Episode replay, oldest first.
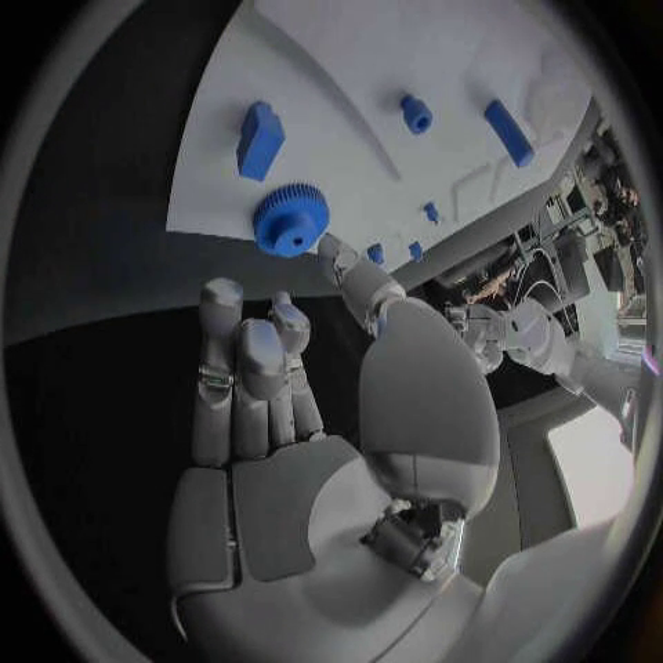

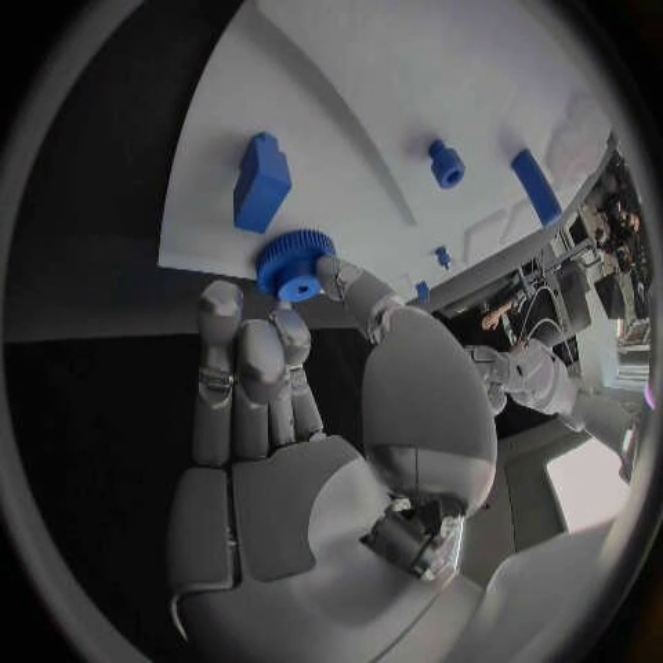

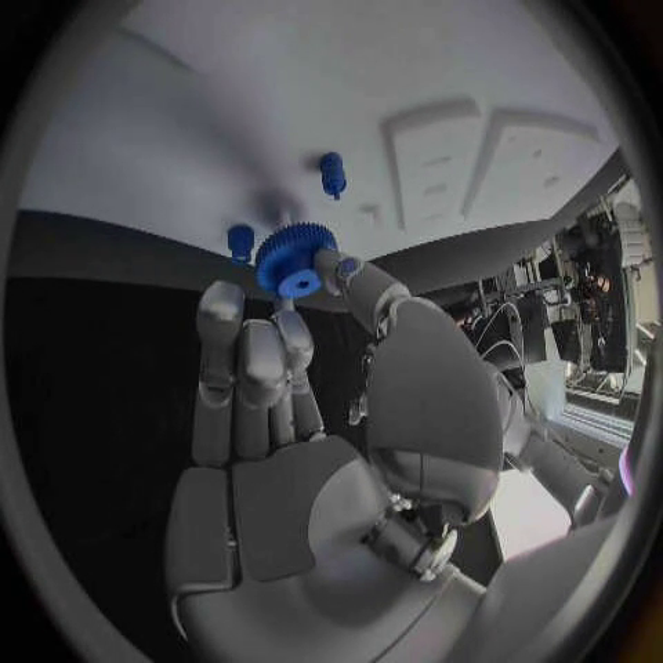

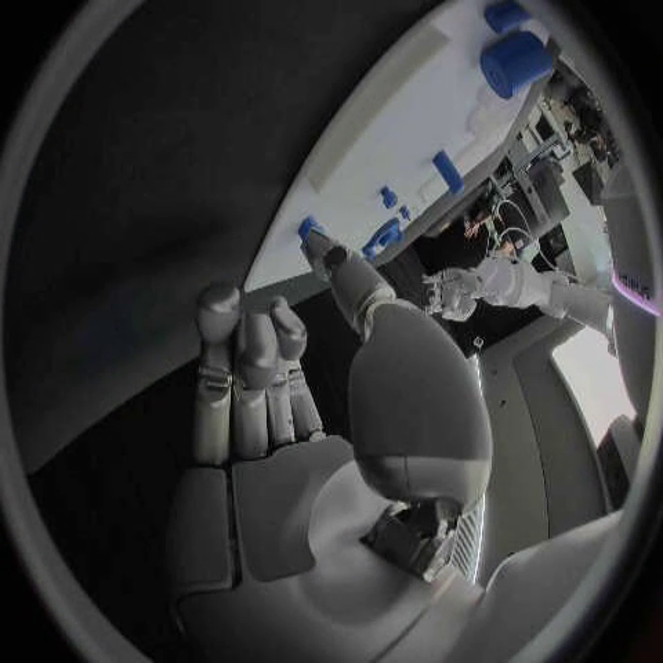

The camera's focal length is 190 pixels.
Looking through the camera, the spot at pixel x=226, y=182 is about 0.074 m away.
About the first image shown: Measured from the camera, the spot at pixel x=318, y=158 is 0.098 m away.
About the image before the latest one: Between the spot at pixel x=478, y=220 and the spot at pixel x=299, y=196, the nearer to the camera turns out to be the spot at pixel x=299, y=196.
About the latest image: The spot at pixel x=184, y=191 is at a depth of 0.060 m.
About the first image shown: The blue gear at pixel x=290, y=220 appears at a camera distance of 0.121 m.
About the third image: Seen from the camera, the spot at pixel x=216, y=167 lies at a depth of 0.076 m.
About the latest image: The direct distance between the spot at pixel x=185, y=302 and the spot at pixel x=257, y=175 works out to 0.102 m.
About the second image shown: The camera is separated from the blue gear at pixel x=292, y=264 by 0.114 m.
